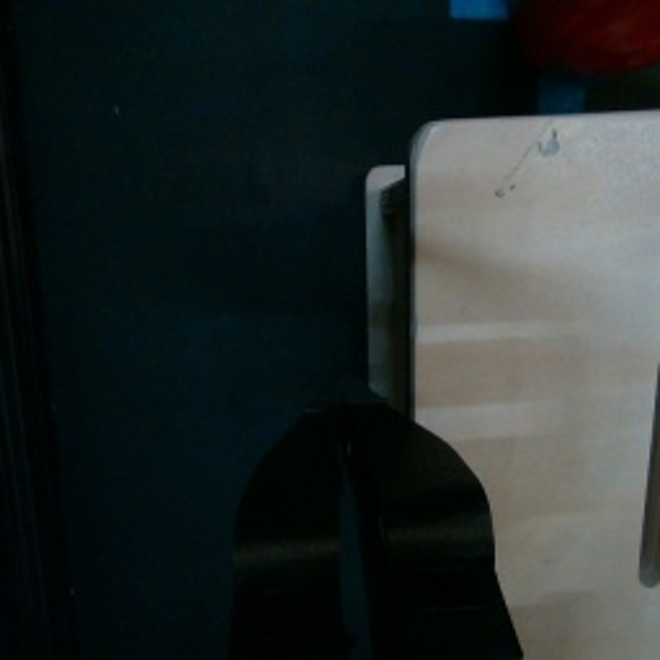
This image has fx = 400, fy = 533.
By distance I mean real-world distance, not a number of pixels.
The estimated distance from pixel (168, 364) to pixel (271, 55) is 148 millimeters.
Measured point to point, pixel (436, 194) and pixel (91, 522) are 261 millimeters apart.
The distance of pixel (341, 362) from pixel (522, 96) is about 157 millimeters.
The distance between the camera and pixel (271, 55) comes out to 223 millimeters.
